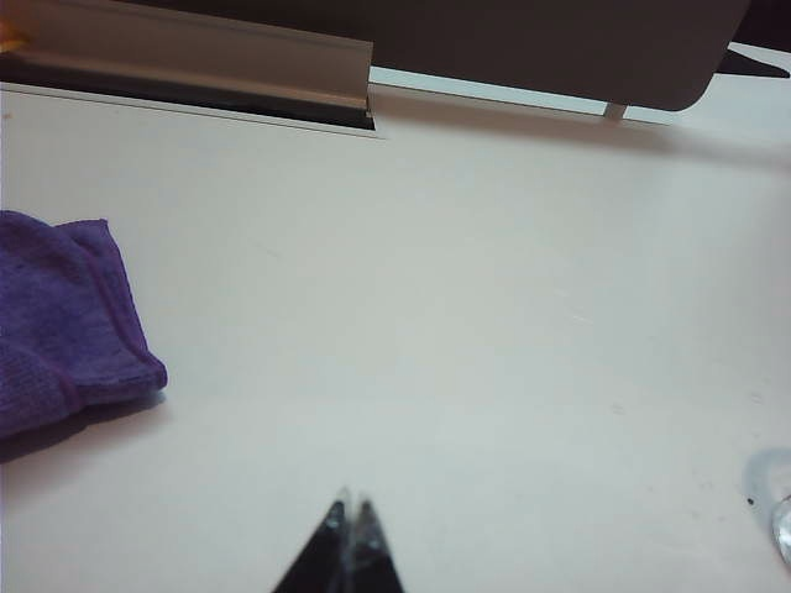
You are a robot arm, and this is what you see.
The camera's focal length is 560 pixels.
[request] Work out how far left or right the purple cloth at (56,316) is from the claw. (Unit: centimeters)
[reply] left by 15.8 cm
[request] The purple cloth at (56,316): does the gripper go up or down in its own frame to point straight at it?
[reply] down
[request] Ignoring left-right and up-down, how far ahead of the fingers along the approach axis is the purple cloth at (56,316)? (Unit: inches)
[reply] 6.4 in
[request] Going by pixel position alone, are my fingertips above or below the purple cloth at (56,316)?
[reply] below
